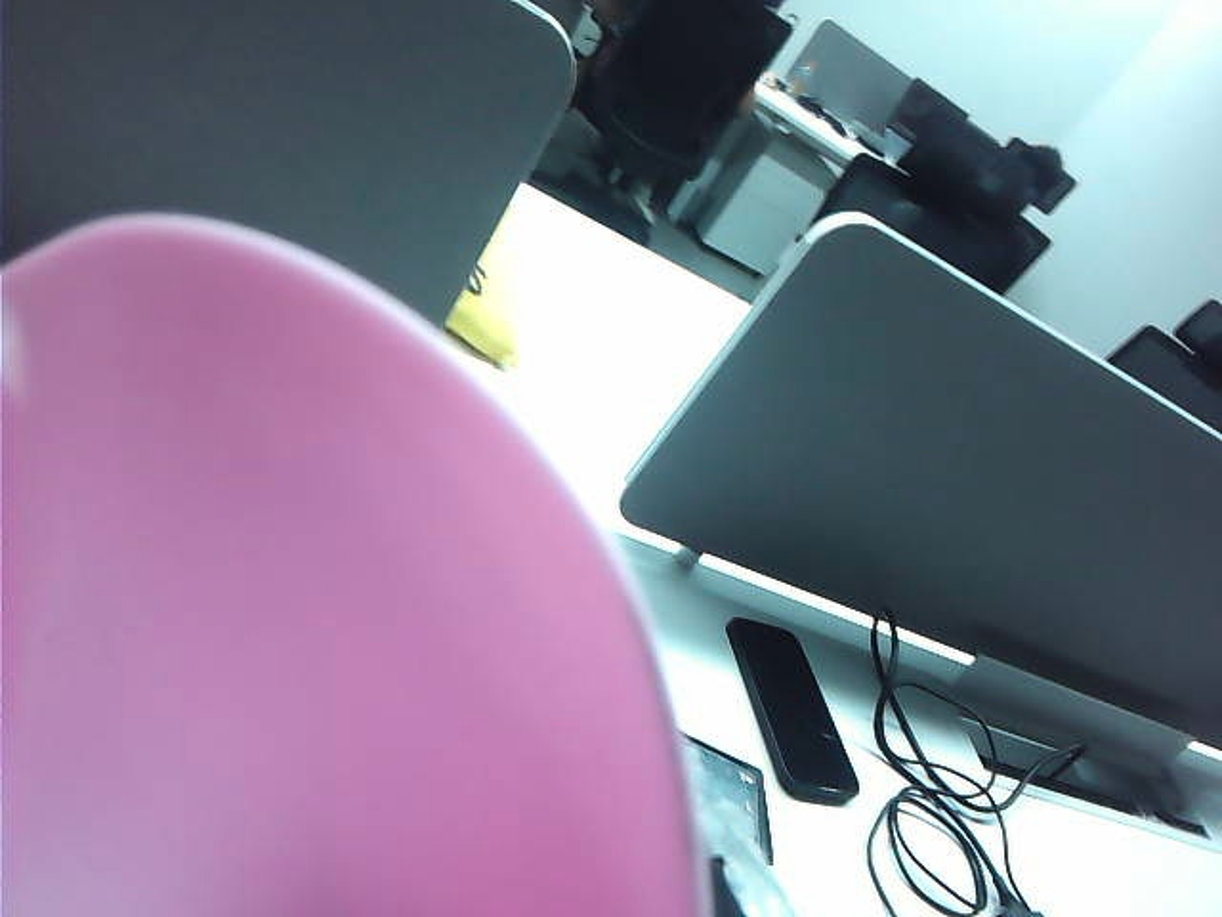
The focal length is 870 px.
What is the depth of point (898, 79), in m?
3.909
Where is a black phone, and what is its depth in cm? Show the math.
Location: (787, 711)
Opposite edges: (751, 620), (828, 805)
Size in pixels = √((828 − 751)² + (805 − 620)²) = 200 px
Actual size ≈ 16.6 cm
Distance from the camera = focal length × actual size ÷ size in pixels = 870 × 16.6 ÷ 200 = 72.2 cm
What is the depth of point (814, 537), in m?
0.786
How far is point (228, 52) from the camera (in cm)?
49.9
